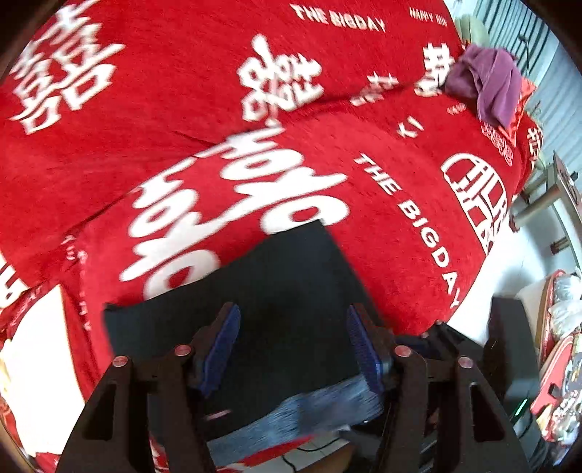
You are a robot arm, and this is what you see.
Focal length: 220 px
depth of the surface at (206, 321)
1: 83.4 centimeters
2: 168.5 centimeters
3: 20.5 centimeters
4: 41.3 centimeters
3
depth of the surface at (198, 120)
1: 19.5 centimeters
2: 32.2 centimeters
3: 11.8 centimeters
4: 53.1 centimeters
2
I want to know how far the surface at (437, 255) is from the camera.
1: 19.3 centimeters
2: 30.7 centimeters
2
